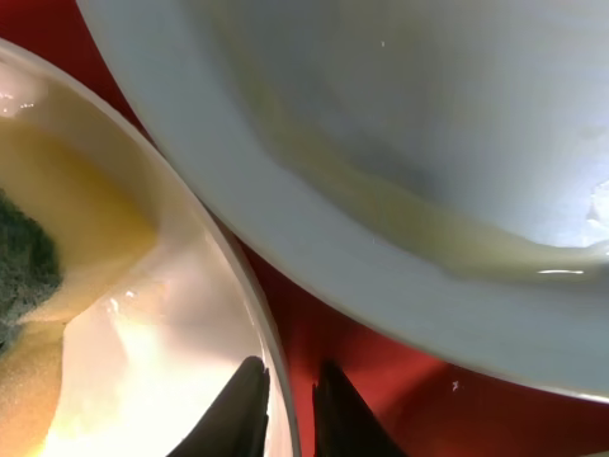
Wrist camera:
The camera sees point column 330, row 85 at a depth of 81 millimeters.
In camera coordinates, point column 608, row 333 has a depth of 75 millimeters.
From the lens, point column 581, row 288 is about 79 millimeters away.
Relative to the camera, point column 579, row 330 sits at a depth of 75 millimeters.
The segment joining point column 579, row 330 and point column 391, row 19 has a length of 66 millimeters.
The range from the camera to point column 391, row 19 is 76 millimeters.
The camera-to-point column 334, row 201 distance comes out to 84 millimeters.
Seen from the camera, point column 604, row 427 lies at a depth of 83 millimeters.
